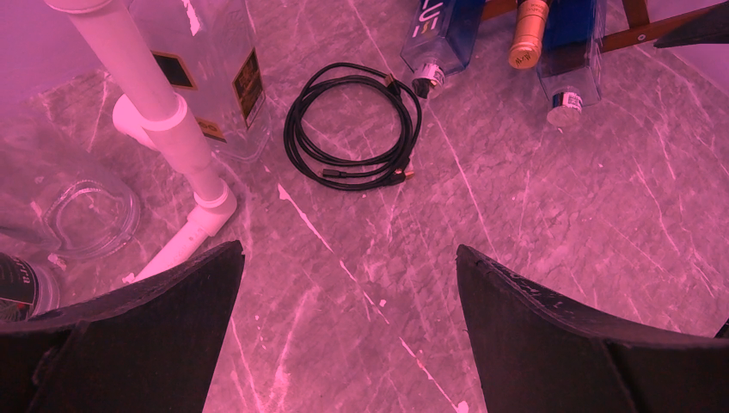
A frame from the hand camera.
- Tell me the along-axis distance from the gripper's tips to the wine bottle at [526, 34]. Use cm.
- 26.8 cm
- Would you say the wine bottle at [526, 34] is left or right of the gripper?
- right
